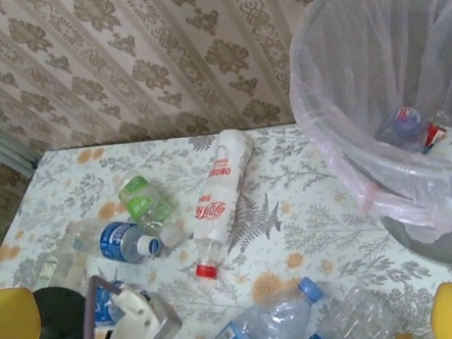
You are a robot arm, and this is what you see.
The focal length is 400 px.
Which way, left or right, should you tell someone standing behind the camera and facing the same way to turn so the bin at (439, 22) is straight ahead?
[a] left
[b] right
[b] right
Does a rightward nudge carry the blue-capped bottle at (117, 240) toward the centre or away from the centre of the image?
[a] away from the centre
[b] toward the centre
[b] toward the centre
